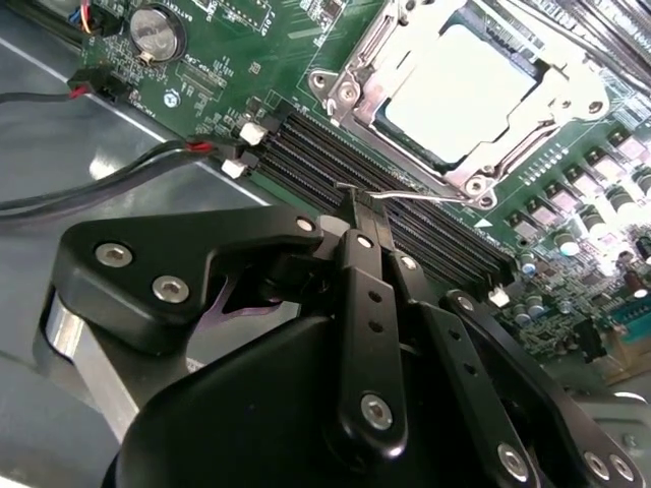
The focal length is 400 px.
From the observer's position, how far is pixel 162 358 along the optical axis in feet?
0.238

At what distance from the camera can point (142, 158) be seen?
0.148 m

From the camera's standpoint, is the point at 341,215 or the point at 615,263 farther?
the point at 615,263

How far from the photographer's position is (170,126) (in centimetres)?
19.2

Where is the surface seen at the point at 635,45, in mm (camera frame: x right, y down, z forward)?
(107, -68, 138)

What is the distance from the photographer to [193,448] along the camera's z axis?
0.177 ft

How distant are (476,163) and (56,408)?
16.8 centimetres

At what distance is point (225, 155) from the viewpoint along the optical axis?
172 mm

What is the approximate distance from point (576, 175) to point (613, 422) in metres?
0.113

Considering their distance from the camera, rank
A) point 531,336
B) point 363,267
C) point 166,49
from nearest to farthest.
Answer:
point 363,267 < point 166,49 < point 531,336

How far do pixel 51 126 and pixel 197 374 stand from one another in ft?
0.483

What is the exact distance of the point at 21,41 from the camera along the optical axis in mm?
177

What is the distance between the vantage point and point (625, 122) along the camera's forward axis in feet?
0.507

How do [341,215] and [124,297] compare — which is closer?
[124,297]

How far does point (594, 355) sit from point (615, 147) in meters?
0.110

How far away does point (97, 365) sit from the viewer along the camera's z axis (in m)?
0.069

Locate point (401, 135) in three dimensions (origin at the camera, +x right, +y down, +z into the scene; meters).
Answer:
(0.032, -0.044, 0.167)

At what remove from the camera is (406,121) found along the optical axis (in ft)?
0.532

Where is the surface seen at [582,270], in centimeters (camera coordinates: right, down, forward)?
(13.0, 1.5, 20.1)

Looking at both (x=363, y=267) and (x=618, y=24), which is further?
(x=618, y=24)

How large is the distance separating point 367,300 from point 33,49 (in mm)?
192

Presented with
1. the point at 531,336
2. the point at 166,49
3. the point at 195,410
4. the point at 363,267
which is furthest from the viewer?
the point at 531,336
